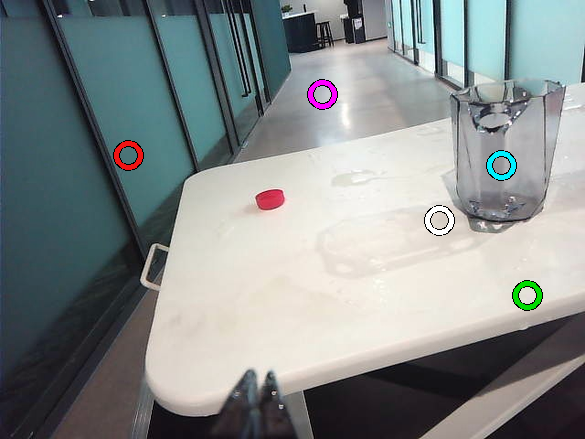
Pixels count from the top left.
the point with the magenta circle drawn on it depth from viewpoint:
5095 millimeters
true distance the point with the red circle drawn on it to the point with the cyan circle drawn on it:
1856 millimeters
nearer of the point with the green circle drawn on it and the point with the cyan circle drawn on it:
the point with the green circle drawn on it
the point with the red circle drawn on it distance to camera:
1897 millimeters
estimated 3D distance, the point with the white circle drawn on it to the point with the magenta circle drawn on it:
4975 millimeters
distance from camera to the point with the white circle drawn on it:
369 millimeters
